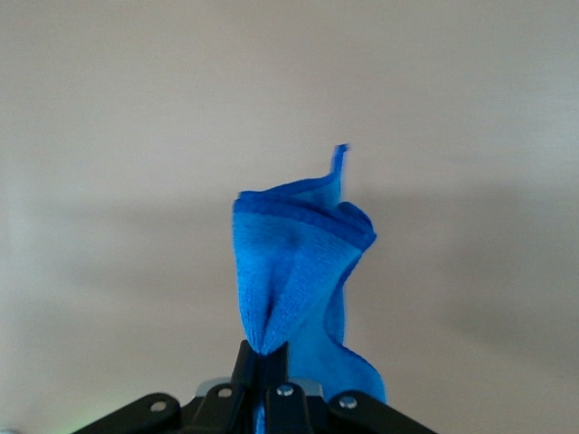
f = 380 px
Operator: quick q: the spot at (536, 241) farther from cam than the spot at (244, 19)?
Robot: No
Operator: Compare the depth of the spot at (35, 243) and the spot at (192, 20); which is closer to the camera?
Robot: The spot at (192, 20)
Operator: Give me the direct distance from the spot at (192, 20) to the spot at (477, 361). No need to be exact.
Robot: 47 cm
